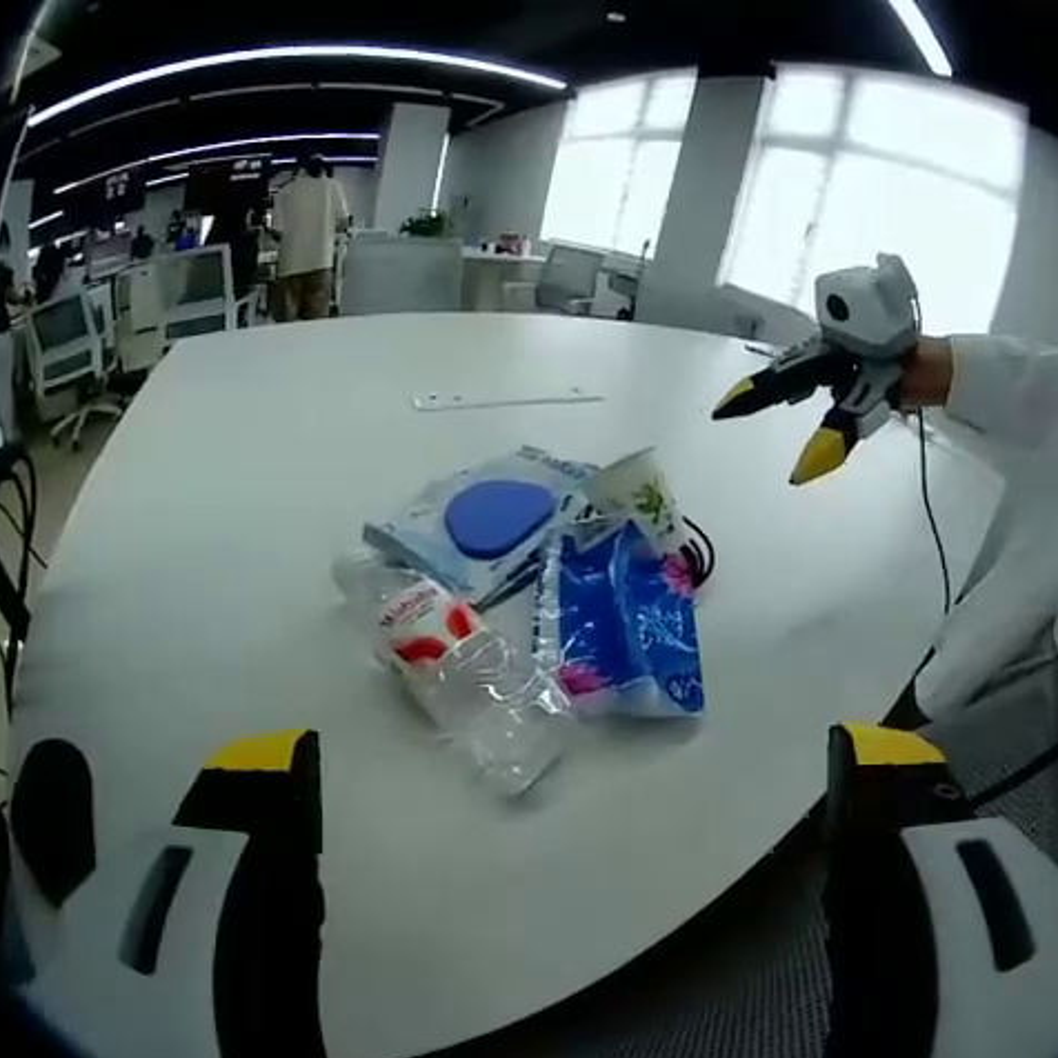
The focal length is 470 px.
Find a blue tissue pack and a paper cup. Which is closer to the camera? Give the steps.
Blue tissue pack: at (616, 632), depth ≈ 27.1 cm
Paper cup: at (632, 490), depth ≈ 34.5 cm
Depths: 27.1 < 34.5
Closer to the camera: blue tissue pack
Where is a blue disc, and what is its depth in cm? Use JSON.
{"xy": [494, 516], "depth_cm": 37.9}
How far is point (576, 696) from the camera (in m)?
0.256
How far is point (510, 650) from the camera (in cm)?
23.1
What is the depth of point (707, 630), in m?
0.342
